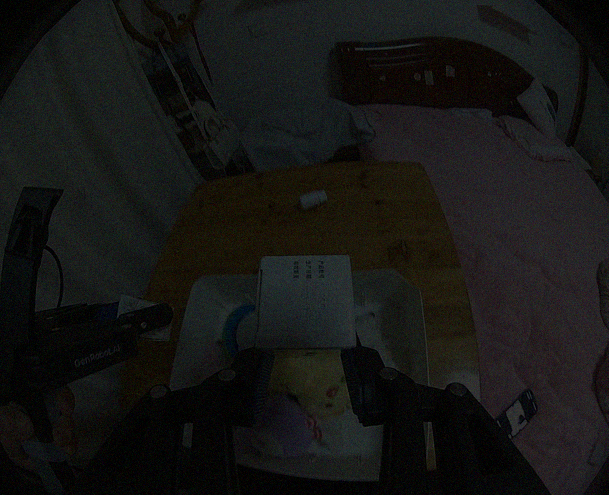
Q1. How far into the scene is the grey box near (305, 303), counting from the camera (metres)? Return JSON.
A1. {"answer_m": 0.085}

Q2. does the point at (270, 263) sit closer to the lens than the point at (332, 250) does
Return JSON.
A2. {"answer": true}

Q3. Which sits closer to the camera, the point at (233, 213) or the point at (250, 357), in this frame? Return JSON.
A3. {"answer": "point at (250, 357)"}

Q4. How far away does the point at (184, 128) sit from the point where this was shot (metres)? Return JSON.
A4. {"answer_m": 0.809}

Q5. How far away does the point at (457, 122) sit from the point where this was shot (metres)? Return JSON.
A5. {"answer_m": 0.874}

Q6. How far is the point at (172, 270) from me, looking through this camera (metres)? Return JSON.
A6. {"answer_m": 0.500}

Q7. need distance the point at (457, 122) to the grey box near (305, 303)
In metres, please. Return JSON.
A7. {"answer_m": 1.356}

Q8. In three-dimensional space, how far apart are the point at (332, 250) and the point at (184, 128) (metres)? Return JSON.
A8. {"answer_m": 0.920}

